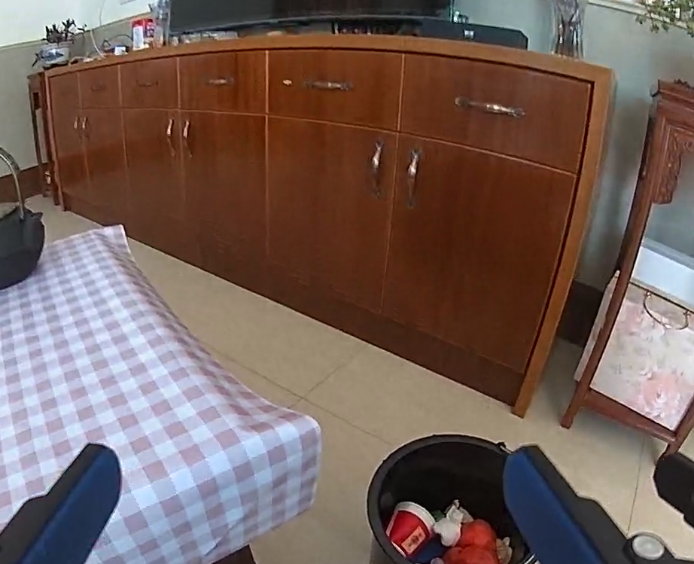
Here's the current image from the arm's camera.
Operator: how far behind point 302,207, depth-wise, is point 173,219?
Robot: about 35.7 cm
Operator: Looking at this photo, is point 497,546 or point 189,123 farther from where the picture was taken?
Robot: point 189,123
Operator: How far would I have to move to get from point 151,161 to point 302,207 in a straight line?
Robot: about 68.4 cm
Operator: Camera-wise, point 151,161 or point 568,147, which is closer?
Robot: point 568,147
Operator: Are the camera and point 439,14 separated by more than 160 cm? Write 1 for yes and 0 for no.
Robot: 0
